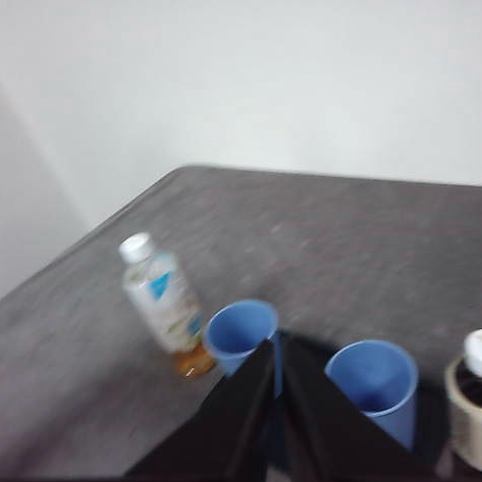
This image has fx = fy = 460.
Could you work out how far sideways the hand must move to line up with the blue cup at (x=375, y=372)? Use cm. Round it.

right by 10 cm

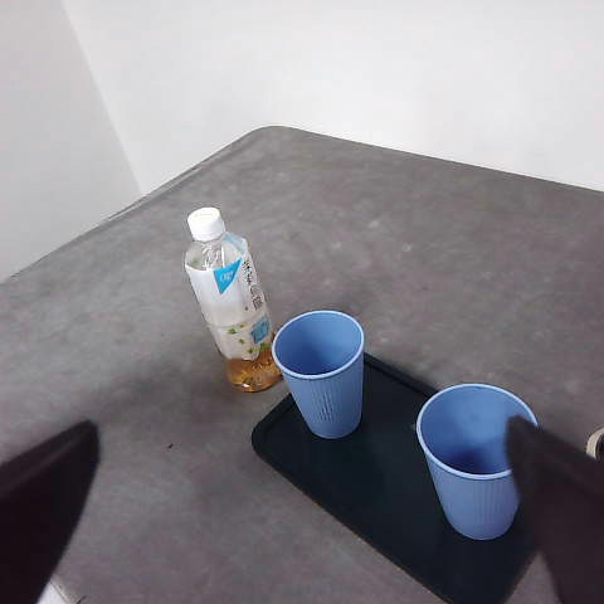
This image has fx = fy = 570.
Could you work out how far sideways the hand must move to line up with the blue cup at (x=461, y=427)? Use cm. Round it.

right by 13 cm

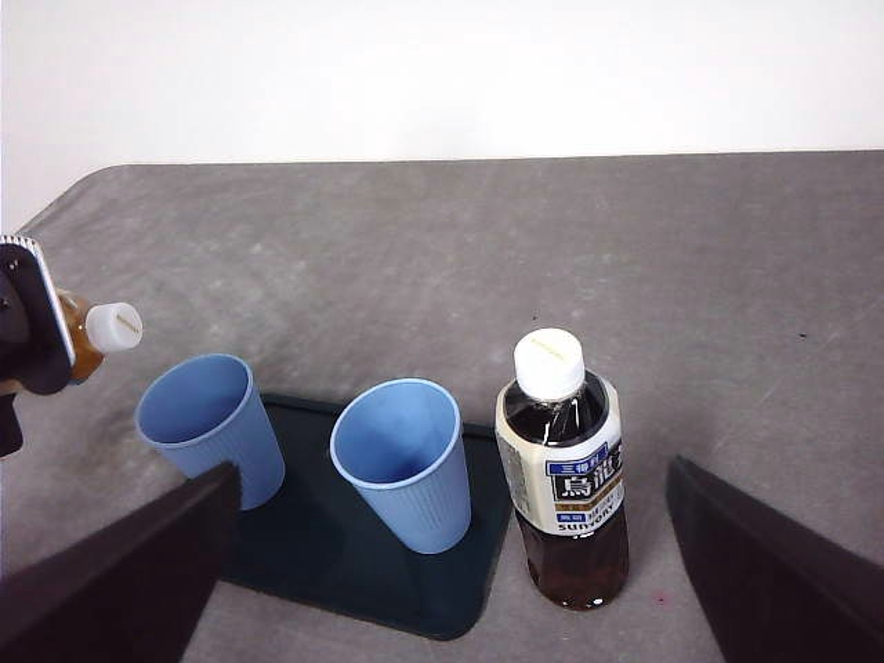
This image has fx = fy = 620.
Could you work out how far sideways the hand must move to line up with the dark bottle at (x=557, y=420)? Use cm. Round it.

right by 5 cm

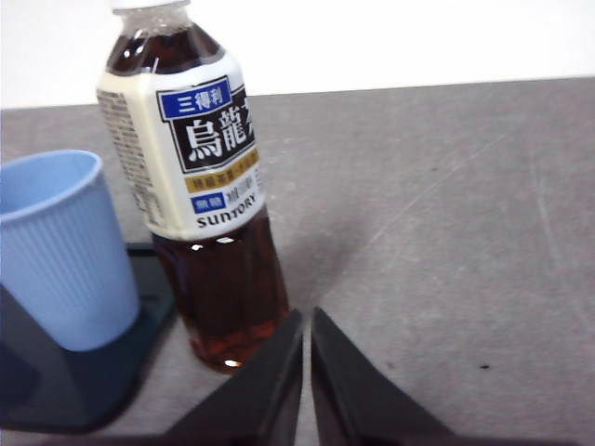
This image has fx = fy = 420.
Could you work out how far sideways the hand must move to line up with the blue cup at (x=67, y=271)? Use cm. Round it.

left by 13 cm

